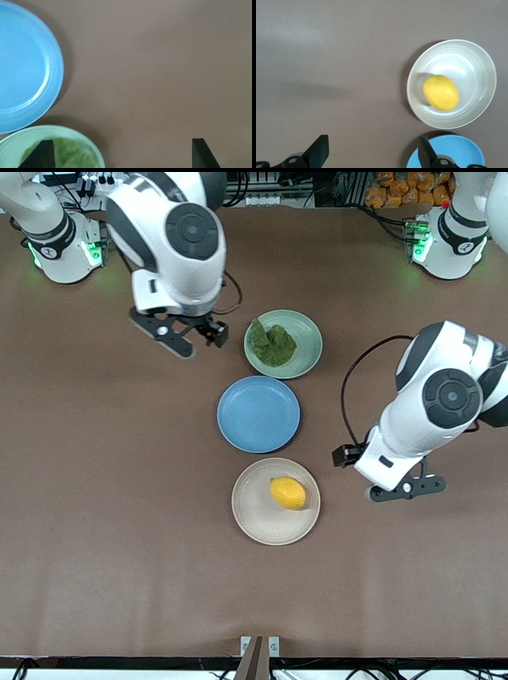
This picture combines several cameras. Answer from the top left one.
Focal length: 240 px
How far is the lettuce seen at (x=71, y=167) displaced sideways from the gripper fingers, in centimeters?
left 9.8
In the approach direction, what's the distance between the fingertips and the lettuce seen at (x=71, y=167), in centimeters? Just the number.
20.3
